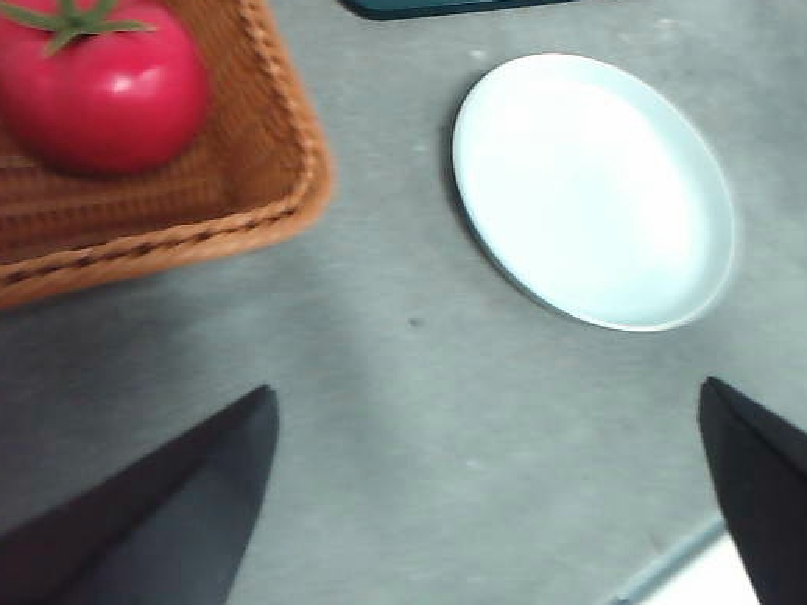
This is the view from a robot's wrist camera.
How should I move, left or right, to get my gripper in line with the basket at pixel (264, 169)? Answer: left
Follow the gripper's pointing line: does it get within 2 inches of the plate at pixel (597, 191)? Return a boolean. Answer: false
What is the remaining forward travel for the fingers to reach the plate at pixel (597, 191) (inches)? Answer: 12.3 inches
how far till the fingertips are even with the basket at pixel (264, 169)
Give it in inches. Answer: 7.9 inches
